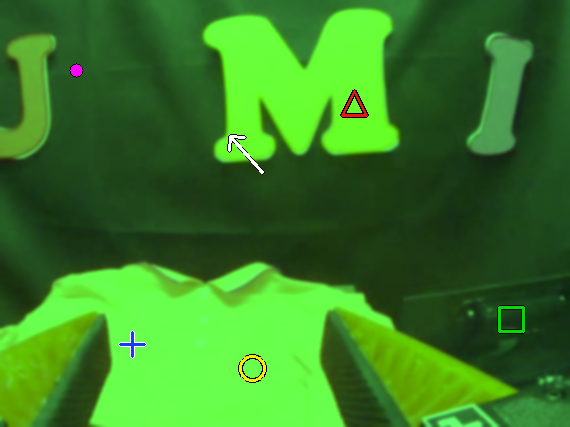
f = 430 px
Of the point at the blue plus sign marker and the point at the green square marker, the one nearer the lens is the point at the blue plus sign marker.
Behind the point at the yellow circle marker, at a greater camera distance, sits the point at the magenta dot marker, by 374 mm.
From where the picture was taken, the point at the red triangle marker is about 776 mm away.
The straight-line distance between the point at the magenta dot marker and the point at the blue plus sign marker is 647 mm.
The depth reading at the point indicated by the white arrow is 794 mm.
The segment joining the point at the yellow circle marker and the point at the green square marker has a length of 369 mm.
